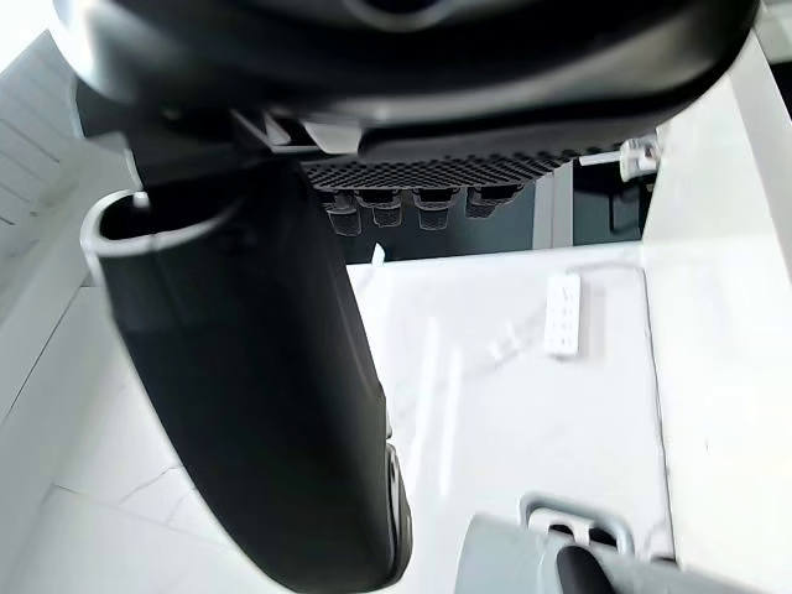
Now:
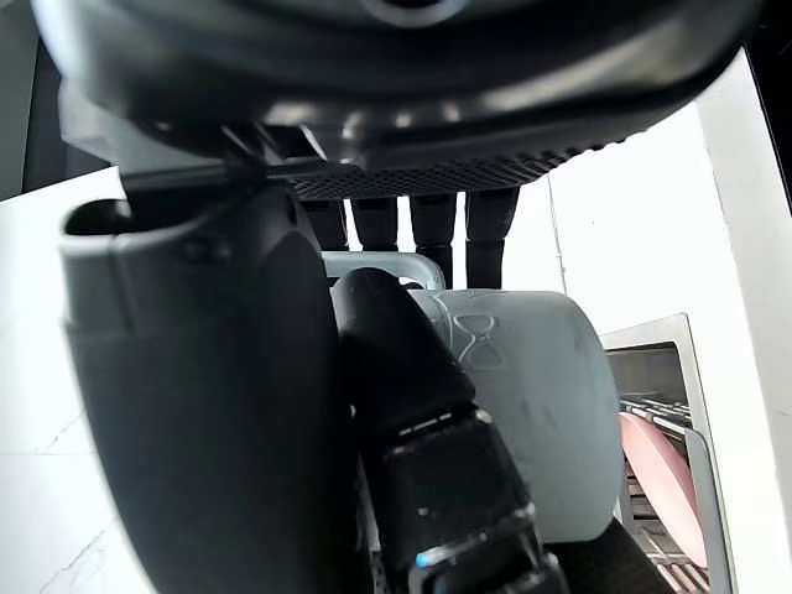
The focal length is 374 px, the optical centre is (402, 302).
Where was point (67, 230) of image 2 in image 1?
on the gripper
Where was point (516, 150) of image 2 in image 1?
on the gripper
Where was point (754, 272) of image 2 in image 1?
out of view
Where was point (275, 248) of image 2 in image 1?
on the gripper
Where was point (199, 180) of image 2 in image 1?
on the gripper
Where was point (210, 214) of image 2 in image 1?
on the gripper
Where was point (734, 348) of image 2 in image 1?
out of view
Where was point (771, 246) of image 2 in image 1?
out of view
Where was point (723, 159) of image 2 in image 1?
out of view
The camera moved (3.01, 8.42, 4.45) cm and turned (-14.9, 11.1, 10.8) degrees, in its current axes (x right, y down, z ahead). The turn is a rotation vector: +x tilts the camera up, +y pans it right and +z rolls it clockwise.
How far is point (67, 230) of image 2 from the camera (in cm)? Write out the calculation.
In image 1: it moves with the camera, so can't triangulate
Depth ~ 4.0 cm
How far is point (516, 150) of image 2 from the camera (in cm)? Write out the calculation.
In image 1: it moves with the camera, so can't triangulate
Depth ~ 5.7 cm
